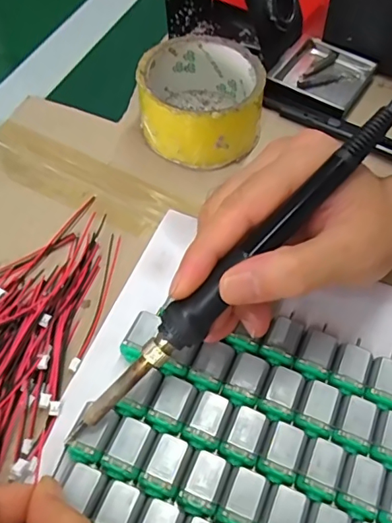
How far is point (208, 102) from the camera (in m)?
0.325
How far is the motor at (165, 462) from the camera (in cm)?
23.5
